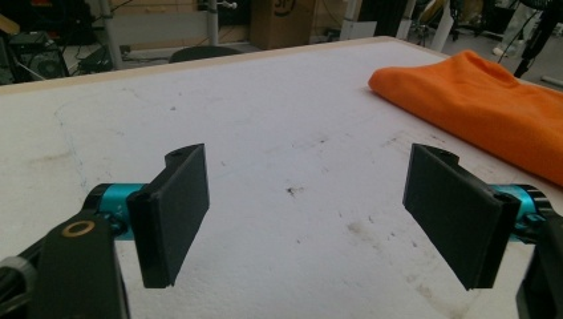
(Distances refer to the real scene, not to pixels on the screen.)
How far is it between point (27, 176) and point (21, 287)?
0.601ft

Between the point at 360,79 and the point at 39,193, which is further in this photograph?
the point at 360,79

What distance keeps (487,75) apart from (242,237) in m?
0.420

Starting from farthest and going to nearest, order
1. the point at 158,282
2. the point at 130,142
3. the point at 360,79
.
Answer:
1. the point at 360,79
2. the point at 130,142
3. the point at 158,282

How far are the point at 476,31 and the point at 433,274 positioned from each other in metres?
4.188

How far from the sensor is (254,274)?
0.156 metres

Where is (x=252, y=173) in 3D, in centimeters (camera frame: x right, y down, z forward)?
(-2.2, 1.1, 22.2)

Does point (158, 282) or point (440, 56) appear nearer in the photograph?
point (158, 282)

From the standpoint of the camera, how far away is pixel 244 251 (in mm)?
167

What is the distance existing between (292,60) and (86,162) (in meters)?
0.320

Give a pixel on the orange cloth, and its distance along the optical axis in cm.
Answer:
[480,108], 28.3 cm

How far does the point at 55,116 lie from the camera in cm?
25.4

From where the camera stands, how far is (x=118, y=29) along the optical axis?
1530 millimetres

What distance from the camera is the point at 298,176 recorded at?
22.5 cm

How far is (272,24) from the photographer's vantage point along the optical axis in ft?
7.956

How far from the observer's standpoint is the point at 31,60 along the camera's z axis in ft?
3.994

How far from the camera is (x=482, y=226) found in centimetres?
7.0

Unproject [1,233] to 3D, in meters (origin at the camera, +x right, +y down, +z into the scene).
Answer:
(-0.155, 0.041, 0.159)
